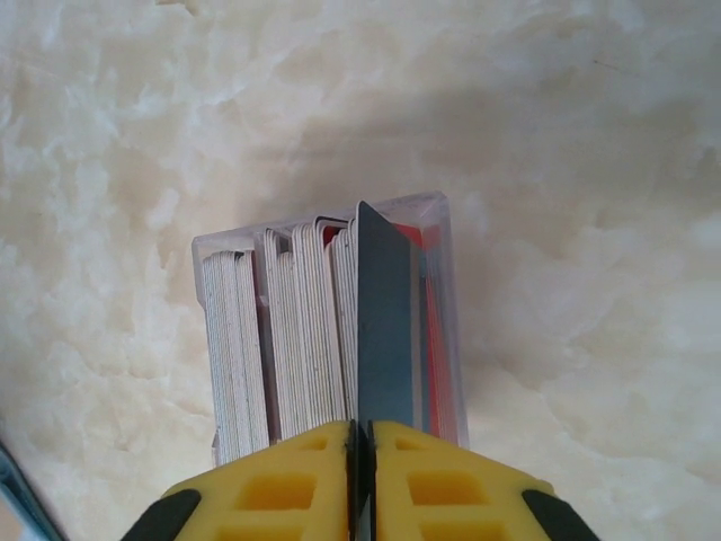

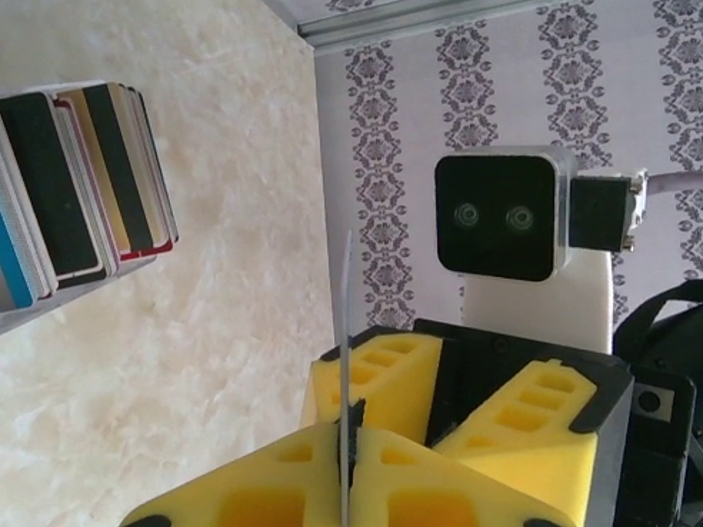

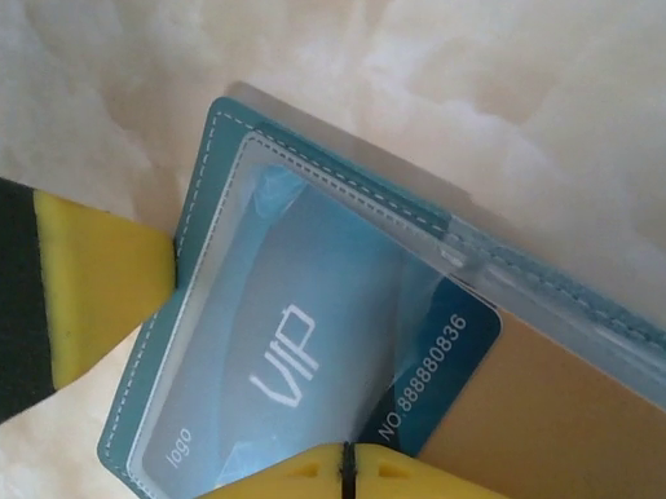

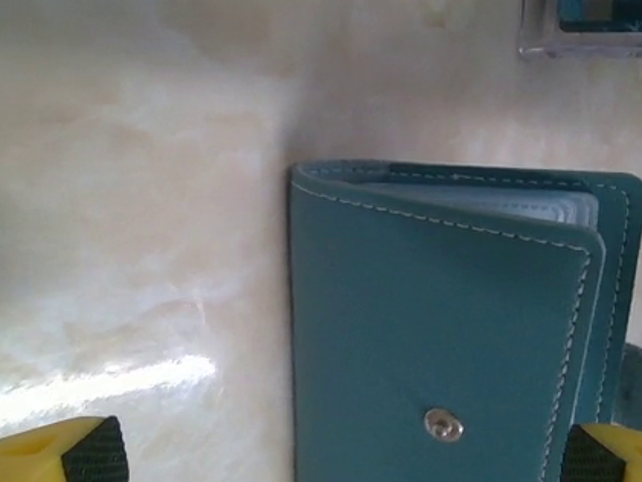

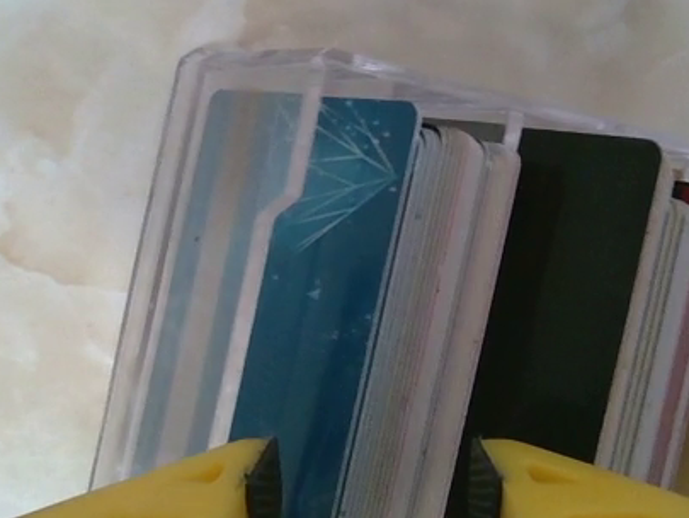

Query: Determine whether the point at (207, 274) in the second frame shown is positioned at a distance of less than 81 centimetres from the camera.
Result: yes
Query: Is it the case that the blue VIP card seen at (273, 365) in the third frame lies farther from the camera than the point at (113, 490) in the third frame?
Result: no
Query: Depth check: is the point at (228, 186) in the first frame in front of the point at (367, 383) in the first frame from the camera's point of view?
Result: no
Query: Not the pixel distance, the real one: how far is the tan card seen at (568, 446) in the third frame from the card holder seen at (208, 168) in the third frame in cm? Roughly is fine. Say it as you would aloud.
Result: nine centimetres
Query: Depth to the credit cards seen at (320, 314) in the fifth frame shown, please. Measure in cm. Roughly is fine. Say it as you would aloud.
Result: ten centimetres
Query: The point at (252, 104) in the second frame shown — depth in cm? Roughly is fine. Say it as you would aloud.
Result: sixty centimetres
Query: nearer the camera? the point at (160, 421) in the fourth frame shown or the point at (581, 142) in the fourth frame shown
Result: the point at (160, 421) in the fourth frame shown
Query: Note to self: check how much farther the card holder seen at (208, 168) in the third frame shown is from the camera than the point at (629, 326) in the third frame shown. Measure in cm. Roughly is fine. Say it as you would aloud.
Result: four centimetres
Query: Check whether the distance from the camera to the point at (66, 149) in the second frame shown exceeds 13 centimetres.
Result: yes
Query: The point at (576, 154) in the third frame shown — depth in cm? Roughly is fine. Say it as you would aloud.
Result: eight centimetres
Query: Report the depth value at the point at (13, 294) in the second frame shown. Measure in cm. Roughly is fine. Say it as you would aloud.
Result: twenty-four centimetres
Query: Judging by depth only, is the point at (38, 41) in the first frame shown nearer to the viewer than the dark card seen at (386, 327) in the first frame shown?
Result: no
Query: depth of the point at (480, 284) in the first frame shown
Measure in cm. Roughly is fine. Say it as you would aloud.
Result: seventeen centimetres
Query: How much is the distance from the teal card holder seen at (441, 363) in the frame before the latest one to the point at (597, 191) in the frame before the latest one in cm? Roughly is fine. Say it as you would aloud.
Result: five centimetres
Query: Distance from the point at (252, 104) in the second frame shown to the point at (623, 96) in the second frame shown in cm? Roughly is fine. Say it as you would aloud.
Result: forty-six centimetres
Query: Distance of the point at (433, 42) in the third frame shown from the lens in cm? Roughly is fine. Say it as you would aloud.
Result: nine centimetres
